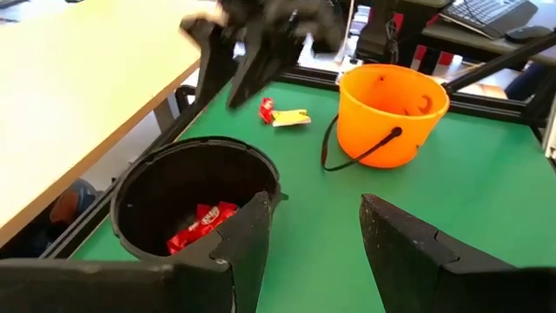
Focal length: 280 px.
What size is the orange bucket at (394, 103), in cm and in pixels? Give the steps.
Physical size: about 15.5 cm
Edge pixels: (339, 113), (438, 119)
Apparent size = sqrt((438 - 339)^2 + (119 - 113)^2) = 99 px
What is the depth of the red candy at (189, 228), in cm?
37.7
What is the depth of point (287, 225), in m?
0.430
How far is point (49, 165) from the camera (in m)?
0.481
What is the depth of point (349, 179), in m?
0.500
